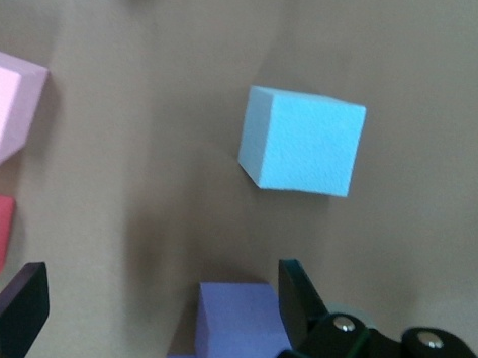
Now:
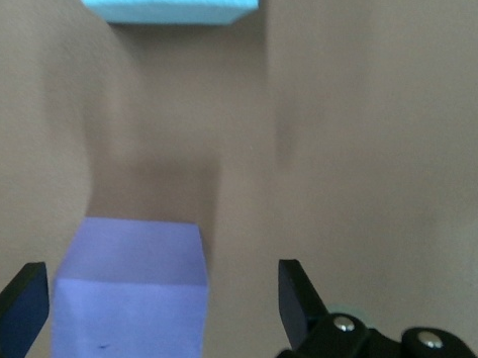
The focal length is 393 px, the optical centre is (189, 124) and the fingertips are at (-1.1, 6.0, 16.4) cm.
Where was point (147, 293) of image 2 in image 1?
[264, 340]
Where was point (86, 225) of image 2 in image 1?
[204, 288]
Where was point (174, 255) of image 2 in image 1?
[265, 310]
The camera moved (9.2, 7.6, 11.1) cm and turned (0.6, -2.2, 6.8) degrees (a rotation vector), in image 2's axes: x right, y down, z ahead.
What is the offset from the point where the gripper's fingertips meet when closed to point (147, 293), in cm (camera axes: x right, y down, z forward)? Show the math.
Same point in image 1: (264, 340)
Lens distortion: small
With the camera's turn undone = (264, 340) rotated by (-0.6, 2.2, -6.8) degrees = (306, 336)
Parallax in x = 306 - 147 = 159 px
Pixels from centre = 306 - 189 = 117 px
Depth = (focal length * move right - pixels from centre * move ahead) / parallax = (393 * 9.2 - 117 * 11.1) / 159 = (3615.6 - 1298.7) / 159 = 2316.9 / 159 = 14.6 cm
Right of the camera = (x - centre x) * depth / focal length = (147 - 189) * 14.6 / 393 = -1.6 cm
Down from the camera = (y - centre y) * depth / focal length = (293 - 124) * 14.6 / 393 = 6.3 cm
From the fingertips = (right, down, depth) - fingertips = (-1.6, 6.3, 14.6) - (-1.1, 6.0, 16.4) = (-0.5, 0.3, -1.8) cm
Would closing now pinch that exact spot? yes
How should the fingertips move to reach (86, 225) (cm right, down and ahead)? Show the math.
Same point in image 1: (204, 288)
Lens distortion: small
With the camera's turn undone = (204, 288) rotated by (-0.6, 2.2, -6.8) degrees = (239, 290)
Parallax in x = 239 - 86 = 153 px
Pixels from centre = 239 - 189 = 50 px
Depth = (focal length * move right - pixels from centre * move ahead) / parallax = (393 * 9.2 - 50 * 11.1) / 153 = (3615.6 - 555) / 153 = 3060.6 / 153 = 20.0 cm
Right of the camera = (x - centre x) * depth / focal length = (86 - 189) * 20.0 / 393 = -5.2 cm
Down from the camera = (y - centre y) * depth / focal length = (225 - 124) * 20.0 / 393 = 5.1 cm
From the fingertips = (right, down, depth) - fingertips = (-5.2, 5.1, 20.0) - (-1.1, 6.0, 16.4) = (-4.1, -0.9, 3.6) cm
Would closing now pinch that exact spot? no
